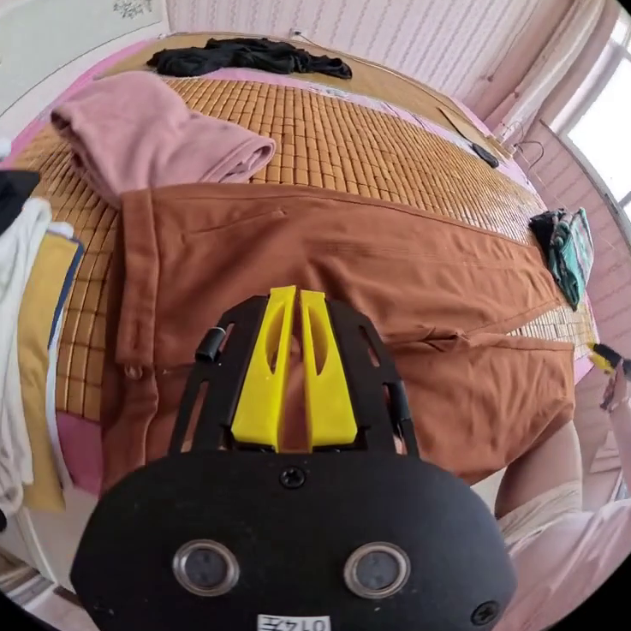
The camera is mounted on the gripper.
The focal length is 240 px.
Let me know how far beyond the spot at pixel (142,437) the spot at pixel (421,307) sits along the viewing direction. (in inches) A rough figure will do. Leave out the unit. 6
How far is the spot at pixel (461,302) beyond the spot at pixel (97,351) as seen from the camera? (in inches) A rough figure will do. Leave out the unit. 6
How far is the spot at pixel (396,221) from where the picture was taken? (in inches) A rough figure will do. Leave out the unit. 15
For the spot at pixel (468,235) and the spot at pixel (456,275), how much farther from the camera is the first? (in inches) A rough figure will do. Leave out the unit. 3
